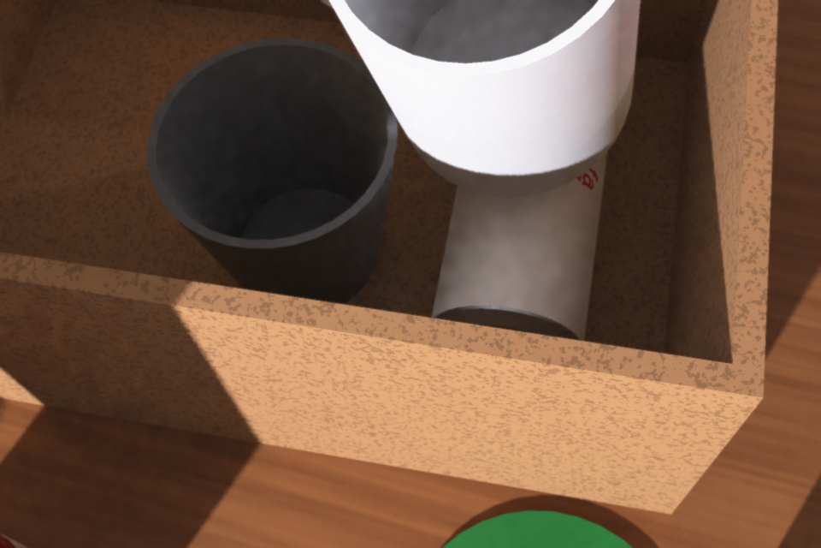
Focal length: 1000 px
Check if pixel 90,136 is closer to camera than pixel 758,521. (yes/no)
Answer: No.
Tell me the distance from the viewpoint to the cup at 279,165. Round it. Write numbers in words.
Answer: Thirty-nine centimetres.
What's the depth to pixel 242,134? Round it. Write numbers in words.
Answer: Thirty-seven centimetres.
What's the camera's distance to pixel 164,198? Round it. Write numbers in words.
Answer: Thirty-two centimetres.
